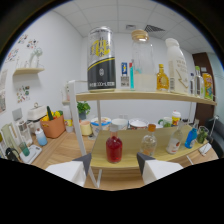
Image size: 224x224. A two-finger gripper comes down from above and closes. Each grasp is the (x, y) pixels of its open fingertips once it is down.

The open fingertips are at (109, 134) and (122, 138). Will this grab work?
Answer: Yes

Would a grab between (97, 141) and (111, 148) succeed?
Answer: No

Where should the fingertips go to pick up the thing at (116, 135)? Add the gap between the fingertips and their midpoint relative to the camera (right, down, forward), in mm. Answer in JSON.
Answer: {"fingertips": [[102, 134], [126, 141]], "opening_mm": 58, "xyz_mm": [3, 55, 182]}

